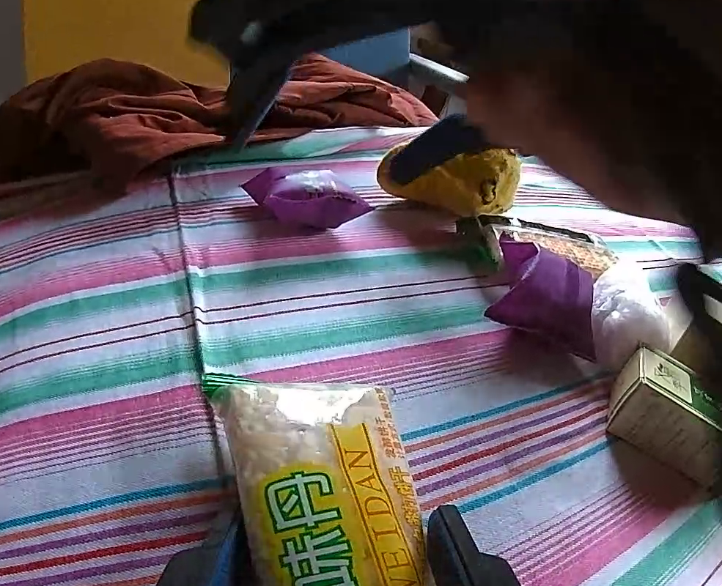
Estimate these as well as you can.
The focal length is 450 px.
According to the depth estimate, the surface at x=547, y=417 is 163 millimetres from the camera.
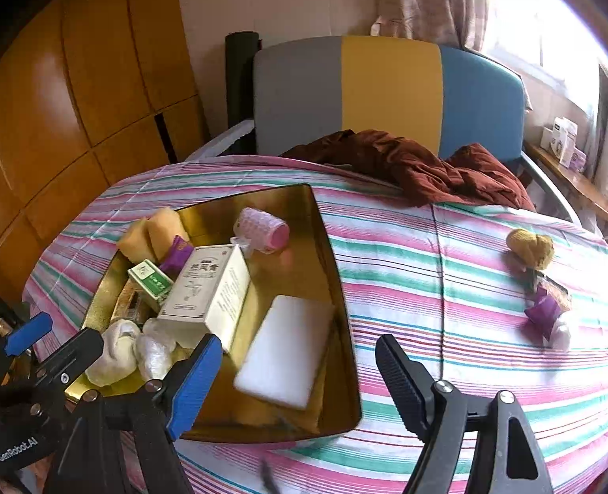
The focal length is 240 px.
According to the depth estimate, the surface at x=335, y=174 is 432 millimetres from the camera.
